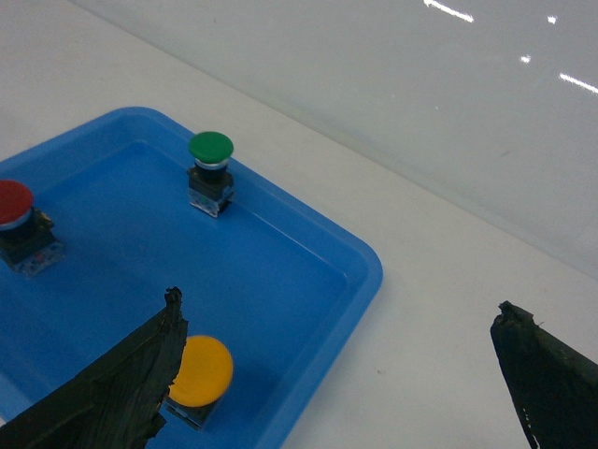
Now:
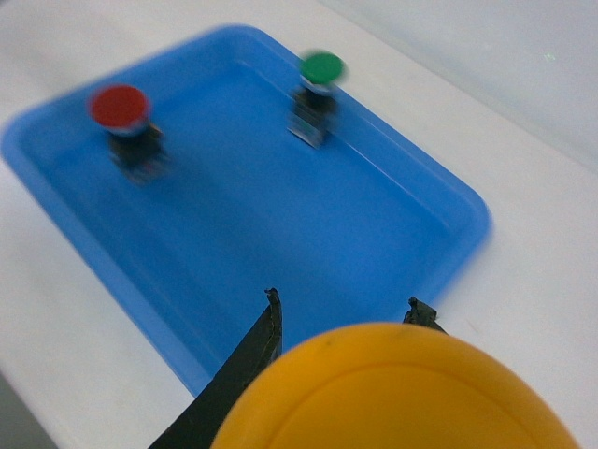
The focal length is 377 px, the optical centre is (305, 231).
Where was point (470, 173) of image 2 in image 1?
[364, 225]
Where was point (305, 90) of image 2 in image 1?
[196, 166]
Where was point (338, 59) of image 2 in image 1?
[225, 137]
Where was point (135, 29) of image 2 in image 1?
[24, 115]
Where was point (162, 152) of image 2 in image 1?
[55, 240]
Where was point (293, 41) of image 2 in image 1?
[194, 117]
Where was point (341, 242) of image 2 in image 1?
[248, 307]
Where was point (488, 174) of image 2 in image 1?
[380, 224]
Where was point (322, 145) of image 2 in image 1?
[224, 215]
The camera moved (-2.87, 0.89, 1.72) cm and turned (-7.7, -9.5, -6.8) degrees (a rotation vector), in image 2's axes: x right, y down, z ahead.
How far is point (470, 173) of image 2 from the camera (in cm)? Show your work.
In image 1: (364, 225)
Lens distortion: small
Without the rotation = (364, 225) rotated by (7.7, 9.5, 6.8) degrees = (435, 184)
Parallax in x = 435 - 470 = -35 px
Pixels from centre = 435 - 305 = 130 px
Depth = (focal length × move right - pixels from centre × move ahead) / parallax = (377 × (-2.87) - 130 × 1.72) / (-35) = (-1081.99 - 223.6) / (-35) = -1305.59 / (-35) = 37.3 cm
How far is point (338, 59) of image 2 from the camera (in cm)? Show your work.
In image 1: (225, 137)
Lens distortion: small
Without the rotation = (225, 137) rotated by (7.7, 9.5, 6.8) degrees = (301, 78)
Parallax in x = 301 - 338 = -37 px
Pixels from centre = 301 - 305 = -4 px
Depth = (focal length × move right - pixels from centre × move ahead) / parallax = (377 × (-2.87) - (-4) × 1.72) / (-37) = (-1081.99 - (-6.88)) / (-37) = -1075.11 / (-37) = 29.1 cm
